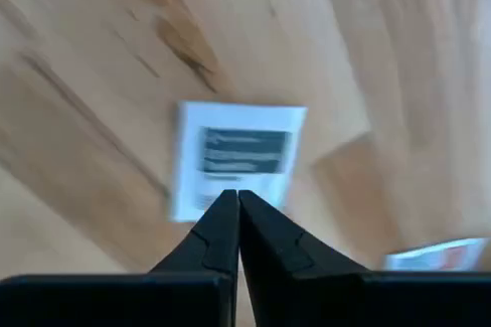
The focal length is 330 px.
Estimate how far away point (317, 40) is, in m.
0.123
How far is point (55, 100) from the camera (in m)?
0.113
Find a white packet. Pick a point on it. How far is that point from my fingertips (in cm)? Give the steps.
Where the fingertips would meet: pixel (240, 202), depth ≈ 10.9 cm
White packet: pixel (236, 147), depth ≈ 13.5 cm
Forward = object depth − fingertip depth = 13.5 − 10.9 = 2.6 cm
Right of the fingertips ≈ 0.1 cm
Down from the fingertips ≈ -1.8 cm
Straight-line distance = √(forward² + right² + down²) = √(2.6² + 0.1² + (-1.8)²) = 3.2 cm
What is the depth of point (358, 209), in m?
0.170
